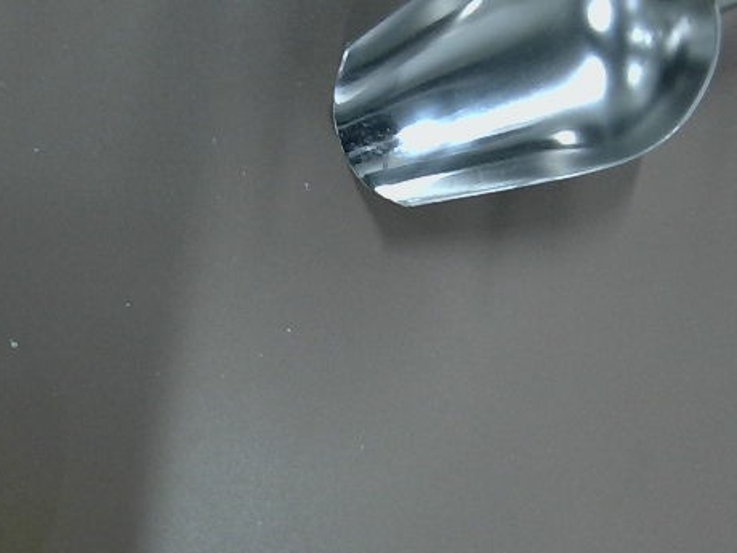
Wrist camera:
Could you estimate how far point (686,167) is from the camera?
[A] 34.4cm
[B] 60.6cm

A

Could you estimate how far point (596,20) is from the camera?
[A] 20.2cm
[B] 13.5cm
[C] 30.3cm
[D] 45.4cm

C

Could you estimate how far point (144,260) is from the camera?
[A] 31.5cm
[B] 17.6cm

A

